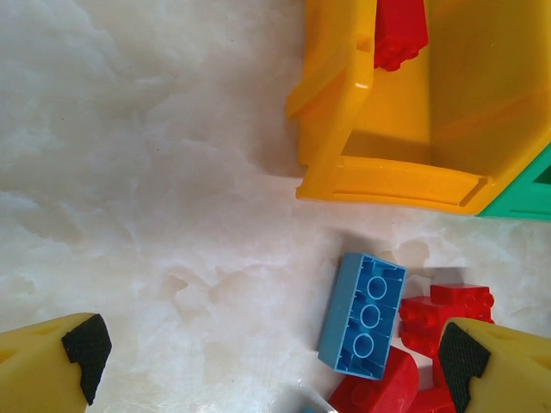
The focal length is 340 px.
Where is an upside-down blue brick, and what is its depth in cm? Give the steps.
Pixel: (363, 315)
Endpoints: (348, 373), (374, 257)
Size in the image = √((374 - 348)² + (373 - 257)²) = 119 px
Actual size ≈ 6.4 cm
Distance from the camera = focal length · actual size / size in the image = 340 · 6.4 / 119 = 18.3 cm
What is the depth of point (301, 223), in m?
0.201
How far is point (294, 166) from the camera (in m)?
0.203
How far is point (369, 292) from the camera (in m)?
0.195
